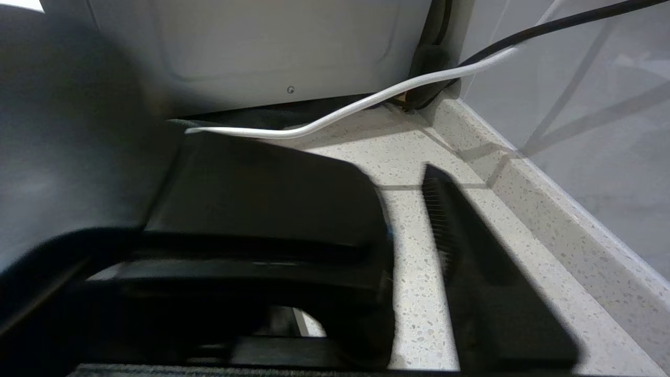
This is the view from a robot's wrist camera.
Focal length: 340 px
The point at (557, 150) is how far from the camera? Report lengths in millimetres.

315 mm

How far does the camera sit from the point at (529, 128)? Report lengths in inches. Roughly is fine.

13 in

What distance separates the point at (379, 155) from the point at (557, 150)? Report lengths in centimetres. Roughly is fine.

17 cm

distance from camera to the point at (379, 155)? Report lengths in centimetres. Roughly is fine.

39 cm

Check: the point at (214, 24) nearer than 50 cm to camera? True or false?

True

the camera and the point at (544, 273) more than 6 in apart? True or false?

True

